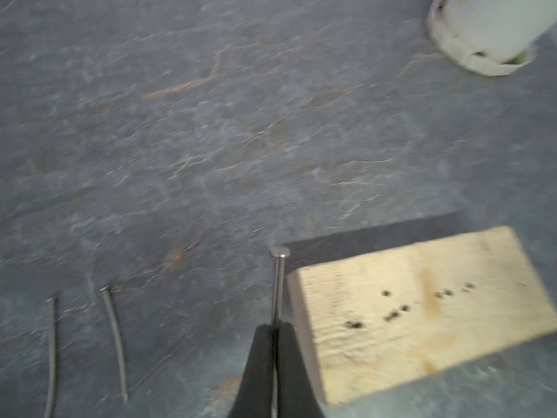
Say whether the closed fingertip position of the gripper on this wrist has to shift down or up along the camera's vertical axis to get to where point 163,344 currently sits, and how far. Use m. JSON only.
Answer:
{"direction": "down", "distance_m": 0.044}

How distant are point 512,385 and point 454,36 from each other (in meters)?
0.41

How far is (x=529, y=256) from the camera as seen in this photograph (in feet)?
0.86

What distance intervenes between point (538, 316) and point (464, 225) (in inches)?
3.56

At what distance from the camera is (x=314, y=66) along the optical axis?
0.31 m

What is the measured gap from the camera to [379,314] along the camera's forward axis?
168mm

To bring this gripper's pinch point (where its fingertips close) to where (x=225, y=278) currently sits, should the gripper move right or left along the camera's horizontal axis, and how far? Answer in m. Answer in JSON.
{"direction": "left", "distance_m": 0.040}

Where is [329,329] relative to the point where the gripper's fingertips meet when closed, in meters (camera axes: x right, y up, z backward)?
(0.038, -0.025, -0.062)

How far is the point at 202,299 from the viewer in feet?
0.61

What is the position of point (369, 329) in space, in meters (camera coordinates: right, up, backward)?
(0.062, -0.076, -0.163)

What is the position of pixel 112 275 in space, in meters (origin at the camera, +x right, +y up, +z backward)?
(-0.131, -0.049, -0.179)

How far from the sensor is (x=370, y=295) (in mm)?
171

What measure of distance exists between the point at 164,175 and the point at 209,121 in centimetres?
7.3

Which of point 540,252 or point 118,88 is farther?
point 540,252

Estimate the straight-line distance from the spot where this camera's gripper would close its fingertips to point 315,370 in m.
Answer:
0.08

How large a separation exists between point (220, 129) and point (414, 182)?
219 millimetres

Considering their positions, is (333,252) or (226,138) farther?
(226,138)

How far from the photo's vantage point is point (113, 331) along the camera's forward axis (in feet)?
0.55

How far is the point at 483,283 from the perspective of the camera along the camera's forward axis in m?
0.19

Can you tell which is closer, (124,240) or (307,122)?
(124,240)

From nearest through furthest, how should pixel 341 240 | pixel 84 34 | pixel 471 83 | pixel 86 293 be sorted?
pixel 86 293, pixel 341 240, pixel 84 34, pixel 471 83

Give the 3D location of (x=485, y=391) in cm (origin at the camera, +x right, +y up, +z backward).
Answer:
(17.0, -14.1, -20.3)

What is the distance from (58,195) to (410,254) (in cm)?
29.5

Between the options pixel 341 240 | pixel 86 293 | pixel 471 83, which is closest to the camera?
pixel 86 293

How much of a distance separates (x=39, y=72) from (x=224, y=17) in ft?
0.72

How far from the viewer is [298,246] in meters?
0.22

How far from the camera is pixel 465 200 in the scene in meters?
0.27
